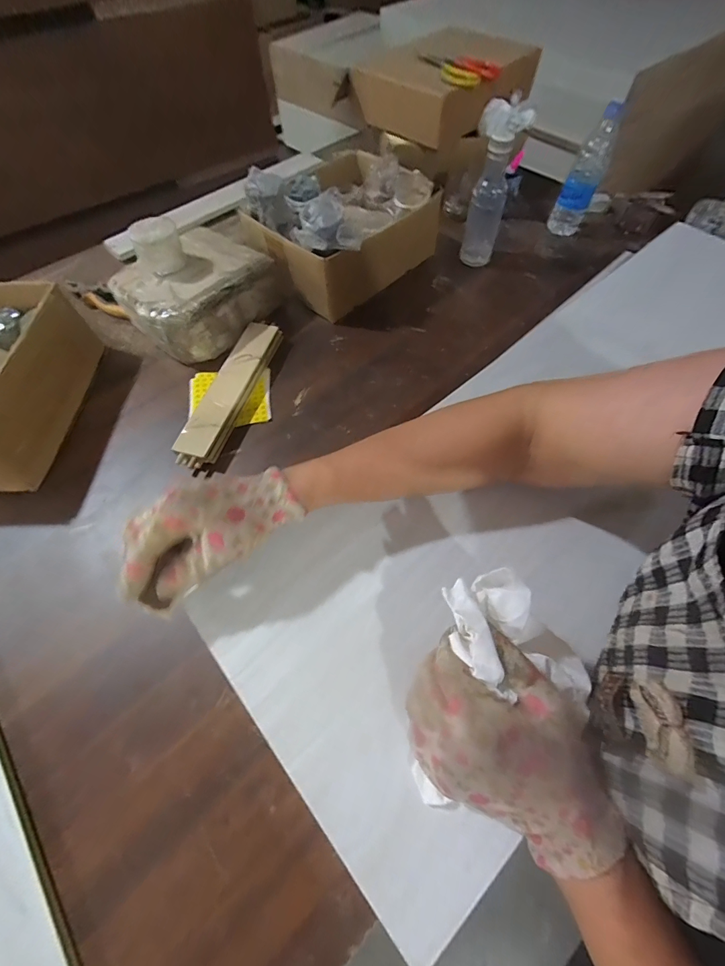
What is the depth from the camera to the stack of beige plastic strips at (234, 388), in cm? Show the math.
Edge pixels: (266, 324), (187, 466)
Real size across the line of sight ≈ 26.7 cm
Size in pixels = √((266 - 187)² + (466 - 324)²) = 162 px
Focal length ≈ 380 px
Distance = focal length × real size / size in pixels = 380 × 26.7 / 162 = 62.6 cm
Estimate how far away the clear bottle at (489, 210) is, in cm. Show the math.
Edge pixels: (503, 141), (471, 267)
Real size across the line of sight ≈ 24.8 cm
Size in pixels = √((503 - 471)² + (267 - 141)²) = 130 px
Distance = focal length × real size / size in pixels = 380 × 24.8 / 130 = 72.5 cm
